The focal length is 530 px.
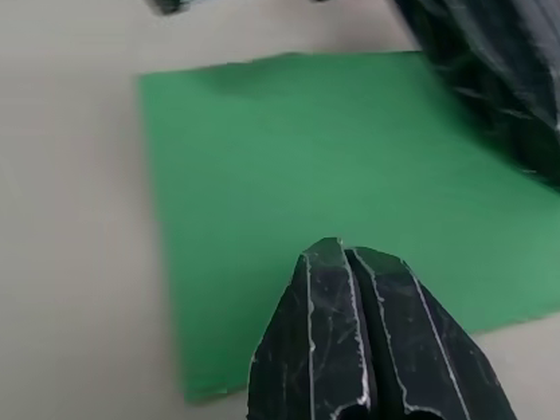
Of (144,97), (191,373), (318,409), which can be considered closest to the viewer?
(318,409)

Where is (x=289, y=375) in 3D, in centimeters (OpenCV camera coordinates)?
(0.1, 1.9, 6.2)

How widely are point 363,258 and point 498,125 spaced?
2.36 inches

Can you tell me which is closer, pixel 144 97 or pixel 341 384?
pixel 341 384

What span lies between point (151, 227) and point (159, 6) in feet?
0.156

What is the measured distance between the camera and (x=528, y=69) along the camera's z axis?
0.110 metres

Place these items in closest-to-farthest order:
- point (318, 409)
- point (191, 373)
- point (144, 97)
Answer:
point (318, 409) → point (191, 373) → point (144, 97)

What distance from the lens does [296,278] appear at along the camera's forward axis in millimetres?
79

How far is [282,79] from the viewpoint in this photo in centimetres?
14.1

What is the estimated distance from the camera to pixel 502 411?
0.059 metres

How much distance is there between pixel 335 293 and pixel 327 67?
8.7 cm

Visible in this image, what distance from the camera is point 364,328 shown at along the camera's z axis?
6.8 centimetres

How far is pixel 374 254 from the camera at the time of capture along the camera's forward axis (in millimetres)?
84

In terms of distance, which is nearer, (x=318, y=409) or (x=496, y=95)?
(x=318, y=409)

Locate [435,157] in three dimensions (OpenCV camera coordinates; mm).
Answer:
(39, -13, 129)

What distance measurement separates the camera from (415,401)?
0.190ft

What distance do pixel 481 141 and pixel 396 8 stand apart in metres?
0.040

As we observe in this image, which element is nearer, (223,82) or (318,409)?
(318,409)

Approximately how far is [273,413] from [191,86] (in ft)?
0.332

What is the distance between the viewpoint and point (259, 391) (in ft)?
0.206

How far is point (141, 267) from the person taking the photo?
0.113 metres

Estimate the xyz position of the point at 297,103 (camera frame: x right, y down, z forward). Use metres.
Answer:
(0.005, -0.028, 0.136)

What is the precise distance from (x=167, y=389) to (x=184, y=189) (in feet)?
0.147
